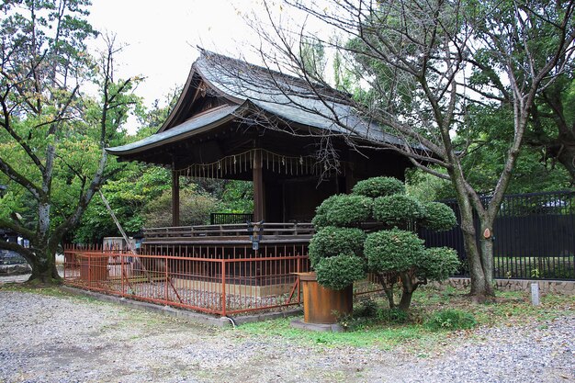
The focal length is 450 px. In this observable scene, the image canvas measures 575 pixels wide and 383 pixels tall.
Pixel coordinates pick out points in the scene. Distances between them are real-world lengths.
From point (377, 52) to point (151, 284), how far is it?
24.2ft

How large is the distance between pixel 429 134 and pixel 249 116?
19.3 feet

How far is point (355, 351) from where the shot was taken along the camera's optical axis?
6.15 m

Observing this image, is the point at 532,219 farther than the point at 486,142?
No

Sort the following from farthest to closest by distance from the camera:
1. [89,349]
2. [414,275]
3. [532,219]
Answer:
[532,219], [414,275], [89,349]

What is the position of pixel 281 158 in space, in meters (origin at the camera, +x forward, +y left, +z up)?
(12.51, 0.16, 0.91)

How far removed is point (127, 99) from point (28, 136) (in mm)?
3346

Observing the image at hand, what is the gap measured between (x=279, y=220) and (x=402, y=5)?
32.7 ft

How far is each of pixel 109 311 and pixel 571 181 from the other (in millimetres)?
15038

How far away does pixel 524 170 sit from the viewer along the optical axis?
14695 mm

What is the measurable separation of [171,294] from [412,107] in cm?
797

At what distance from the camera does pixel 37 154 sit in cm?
1540

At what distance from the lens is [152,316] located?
9.52 metres

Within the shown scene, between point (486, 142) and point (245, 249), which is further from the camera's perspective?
point (486, 142)

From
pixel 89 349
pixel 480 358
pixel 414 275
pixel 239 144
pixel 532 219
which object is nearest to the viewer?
pixel 480 358

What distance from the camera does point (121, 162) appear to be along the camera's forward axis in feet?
53.1

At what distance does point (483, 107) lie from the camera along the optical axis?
559 inches

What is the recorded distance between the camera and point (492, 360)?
211 inches

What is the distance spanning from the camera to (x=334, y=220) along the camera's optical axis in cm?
805

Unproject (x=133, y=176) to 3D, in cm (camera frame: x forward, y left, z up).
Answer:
(2548, 862, 82)

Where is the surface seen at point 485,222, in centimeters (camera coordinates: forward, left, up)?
(955, -416, -66)

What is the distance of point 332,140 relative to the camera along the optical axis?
13000mm
